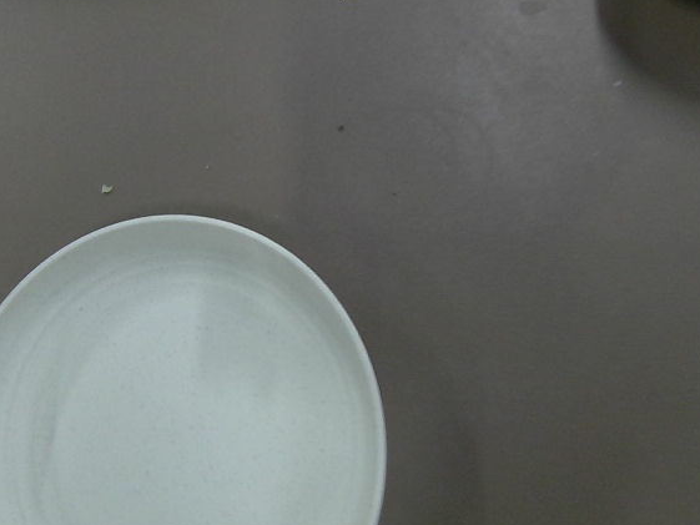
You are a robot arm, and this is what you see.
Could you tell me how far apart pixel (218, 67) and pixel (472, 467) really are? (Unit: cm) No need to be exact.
Estimated: 23 centimeters.
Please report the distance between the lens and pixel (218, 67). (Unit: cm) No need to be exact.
Close to 30 centimeters.
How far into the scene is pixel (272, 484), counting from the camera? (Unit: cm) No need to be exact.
That's 26 centimeters.
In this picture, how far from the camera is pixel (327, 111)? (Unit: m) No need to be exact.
Roughly 0.29 meters from the viewpoint.
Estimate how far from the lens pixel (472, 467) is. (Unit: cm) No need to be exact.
I'd estimate 25 centimeters.
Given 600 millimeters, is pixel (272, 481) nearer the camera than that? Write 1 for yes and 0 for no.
1
